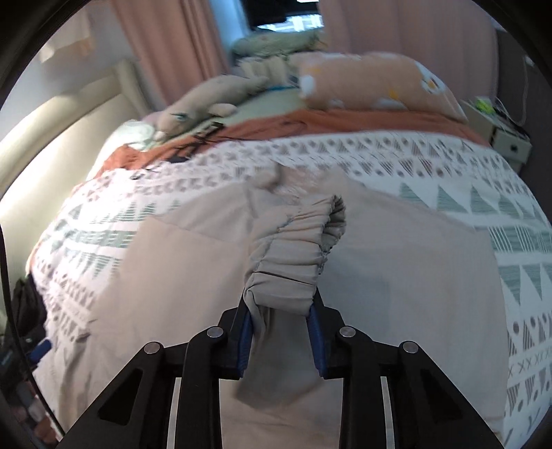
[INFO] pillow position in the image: column 373, row 83
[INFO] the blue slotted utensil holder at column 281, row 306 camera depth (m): not visible
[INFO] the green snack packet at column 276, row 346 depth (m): not in the image
